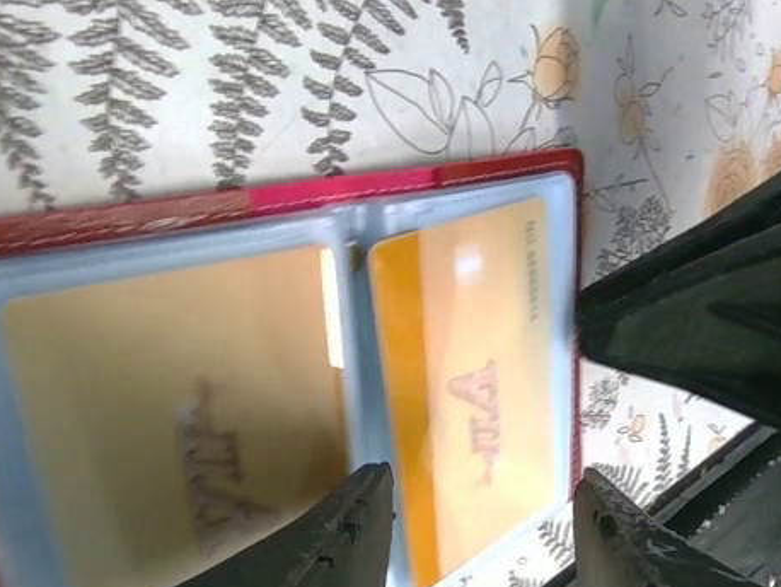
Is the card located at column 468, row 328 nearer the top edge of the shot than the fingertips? yes
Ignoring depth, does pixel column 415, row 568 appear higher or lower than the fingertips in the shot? lower
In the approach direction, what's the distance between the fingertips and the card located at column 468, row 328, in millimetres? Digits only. 35
